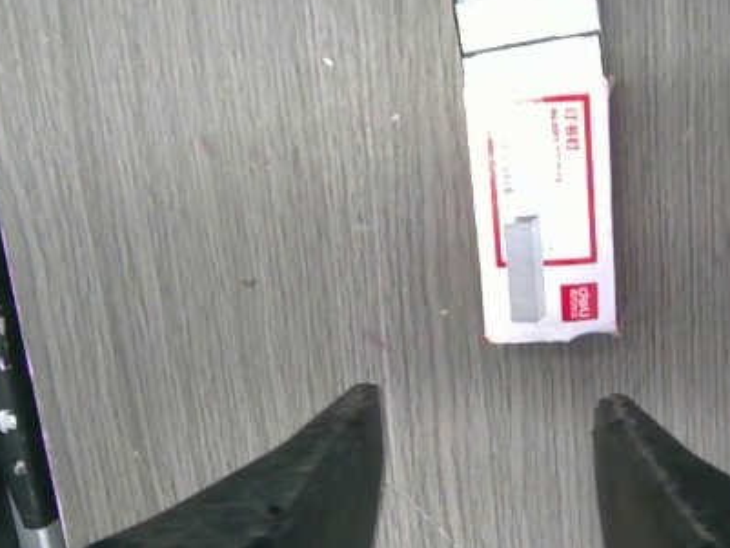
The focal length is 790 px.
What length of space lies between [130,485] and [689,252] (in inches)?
7.41

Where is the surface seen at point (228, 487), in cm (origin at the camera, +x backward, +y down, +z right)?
(-9.9, 2.6, -1.6)

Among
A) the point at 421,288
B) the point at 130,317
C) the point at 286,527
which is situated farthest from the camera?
the point at 130,317

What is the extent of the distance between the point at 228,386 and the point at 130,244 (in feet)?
0.167

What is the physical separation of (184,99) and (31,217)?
61 mm

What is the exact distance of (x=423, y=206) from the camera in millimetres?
224

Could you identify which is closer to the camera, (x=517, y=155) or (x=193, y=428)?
(x=517, y=155)

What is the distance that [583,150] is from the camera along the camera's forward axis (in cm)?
19.3

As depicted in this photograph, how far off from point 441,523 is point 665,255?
0.350ft

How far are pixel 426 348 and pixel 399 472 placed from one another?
0.041 metres

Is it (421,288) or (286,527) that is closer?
(286,527)

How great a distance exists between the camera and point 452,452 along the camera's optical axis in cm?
23.5

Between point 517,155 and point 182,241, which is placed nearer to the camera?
point 517,155

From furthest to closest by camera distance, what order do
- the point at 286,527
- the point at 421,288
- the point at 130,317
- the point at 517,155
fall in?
the point at 130,317 → the point at 421,288 → the point at 517,155 → the point at 286,527

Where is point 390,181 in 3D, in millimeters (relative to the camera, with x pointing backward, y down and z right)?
(-225, -26, 8)

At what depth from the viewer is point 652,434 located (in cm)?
11.1

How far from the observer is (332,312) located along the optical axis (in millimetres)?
236

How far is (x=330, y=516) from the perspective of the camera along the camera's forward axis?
10.0cm

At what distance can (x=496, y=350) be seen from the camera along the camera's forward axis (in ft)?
0.742

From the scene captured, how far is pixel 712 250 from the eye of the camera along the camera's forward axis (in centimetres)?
20.5

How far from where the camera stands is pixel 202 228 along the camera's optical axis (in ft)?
0.793

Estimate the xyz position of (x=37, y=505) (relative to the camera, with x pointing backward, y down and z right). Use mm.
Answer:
(-274, 76, -105)

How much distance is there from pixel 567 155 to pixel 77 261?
150 millimetres
